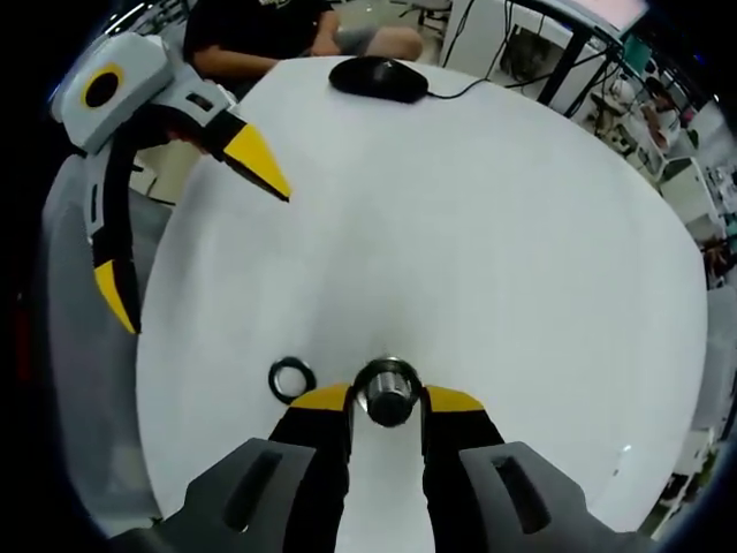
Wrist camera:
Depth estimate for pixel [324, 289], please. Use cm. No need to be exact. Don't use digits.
sixteen centimetres
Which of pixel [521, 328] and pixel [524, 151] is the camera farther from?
pixel [524, 151]
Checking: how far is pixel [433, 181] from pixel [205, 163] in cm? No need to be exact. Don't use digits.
twenty-four centimetres
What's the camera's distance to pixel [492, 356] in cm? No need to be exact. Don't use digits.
fifteen centimetres
